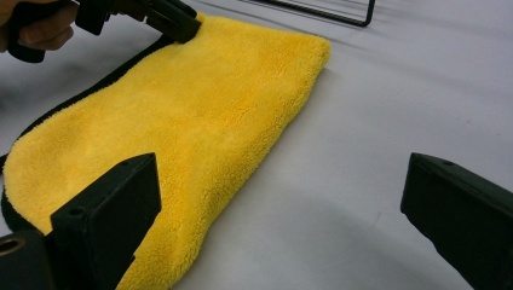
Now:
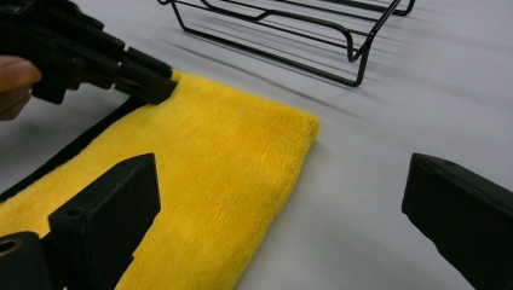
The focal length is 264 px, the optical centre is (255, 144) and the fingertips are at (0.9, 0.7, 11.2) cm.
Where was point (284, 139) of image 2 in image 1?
[299, 59]
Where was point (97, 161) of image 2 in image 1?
[133, 85]
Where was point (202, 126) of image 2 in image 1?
[226, 55]
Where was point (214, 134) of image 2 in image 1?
[237, 60]
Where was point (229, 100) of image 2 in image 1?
[250, 34]
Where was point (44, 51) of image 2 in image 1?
out of view
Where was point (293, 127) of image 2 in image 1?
[307, 49]
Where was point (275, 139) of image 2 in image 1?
[291, 60]
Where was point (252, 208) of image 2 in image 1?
[270, 108]
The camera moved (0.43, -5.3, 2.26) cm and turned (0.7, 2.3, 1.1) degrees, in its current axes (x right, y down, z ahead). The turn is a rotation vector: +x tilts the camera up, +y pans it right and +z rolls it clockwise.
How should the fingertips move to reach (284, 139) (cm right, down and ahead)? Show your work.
Same point in image 1: (299, 59)
Lens distortion: small
With the camera's turn undone = (299, 59) rotated by (-0.7, -2.3, -1.1) degrees = (286, 62)
Parallax in y = 62 − 139 = -77 px
Pixels from centre = 62 − 144 = -82 px
Depth = (focal length × move down − pixels from centre × move ahead) / parallax = (264 × (-5.3) − (-82) × 2.26) / (-77) = (-1399.2 − (-185.32)) / (-77) = -1213.88 / (-77) = 15.8 cm
Right of the camera = (x − centre x) × depth / focal length = (284 − 255) × 15.8 / 264 = 1.7 cm
Down from the camera = (y − centre y) × depth / focal length = (139 − 144) × 15.8 / 264 = -0.3 cm
Offset = (right, down, depth) − fingertips = (1.7, -0.3, 15.8) − (0.9, 0.7, 11.2) = (0.8, -1.0, 4.6) cm
Between the fingers? no
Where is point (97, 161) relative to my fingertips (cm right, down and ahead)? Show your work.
Same point in image 1: (133, 85)
Lens distortion: small
With the camera's turn undone = (133, 85) rotated by (-0.7, -2.3, -1.1) degrees = (119, 90)
Parallax in y = 90 − 161 = -71 px
Pixels from centre = 90 − 144 = -54 px
Depth = (focal length × move down − pixels from centre × move ahead) / parallax = (264 × (-5.3) − (-54) × 2.26) / (-71) = (-1399.2 − (-122.04)) / (-71) = -1277.16 / (-71) = 18.0 cm
Right of the camera = (x − centre x) × depth / focal length = (97 − 255) × 18.0 / 264 = -10.8 cm
Down from the camera = (y − centre y) × depth / focal length = (161 − 144) × 18.0 / 264 = 1.2 cm
Offset = (right, down, depth) − fingertips = (-10.8, 1.2, 18.0) − (0.9, 0.7, 11.2) = (-11.7, 0.5, 6.8) cm
Between the fingers? no
